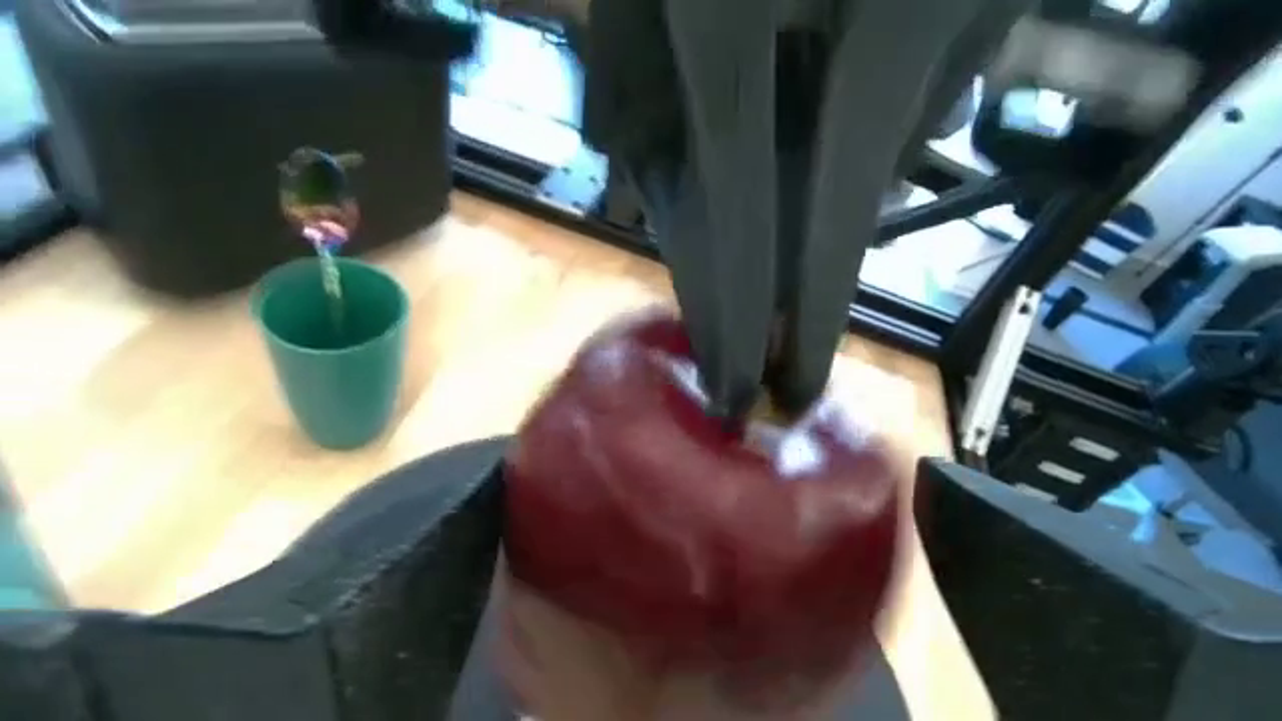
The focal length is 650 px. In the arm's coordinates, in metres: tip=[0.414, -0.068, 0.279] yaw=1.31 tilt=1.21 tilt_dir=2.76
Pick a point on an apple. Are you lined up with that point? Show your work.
Apple: pixel (700, 491)
Spot straight below the gripper: (706, 480)
Offset right in the image ≈ -0.007 m
Offset up in the image ≈ -0.013 m
Image right, in the arm's axes = (cos(yaw), sin(yaw)) = (cos(1.31), sin(1.31)) = (0.258, 0.966)
Image up, in the arm's axes = (-sin(yaw), cos(yaw)) = (-0.966, 0.258)
Move = offset right × image right + offset up × image up = -0.007 × (0.258, 0.966) + (-0.013) × (-0.966, 0.258) = (0.011, -0.010) m
Target = tip + move = (0.414, -0.068) + (0.011, -0.010) = (0.425, -0.078) m
Distance to move = √(0.011² + (-0.010)²) = 0.015 m
Lined up (within 0.02 m)? 0.015 < 0.02, so yes
